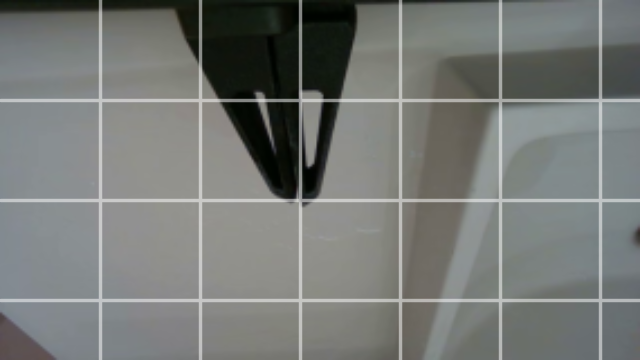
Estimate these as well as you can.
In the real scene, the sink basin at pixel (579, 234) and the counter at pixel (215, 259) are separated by thirty-four centimetres, point to point.
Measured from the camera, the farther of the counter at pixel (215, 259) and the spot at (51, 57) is the counter at pixel (215, 259).
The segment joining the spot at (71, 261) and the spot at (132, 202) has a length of ten centimetres.
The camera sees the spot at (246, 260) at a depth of twenty-eight centimetres.
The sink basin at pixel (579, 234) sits thirty-one centimetres from the camera.
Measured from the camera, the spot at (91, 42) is seventeen centimetres away.
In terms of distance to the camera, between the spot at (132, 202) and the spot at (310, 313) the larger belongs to the spot at (310, 313).
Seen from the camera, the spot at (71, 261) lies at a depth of twenty-seven centimetres.
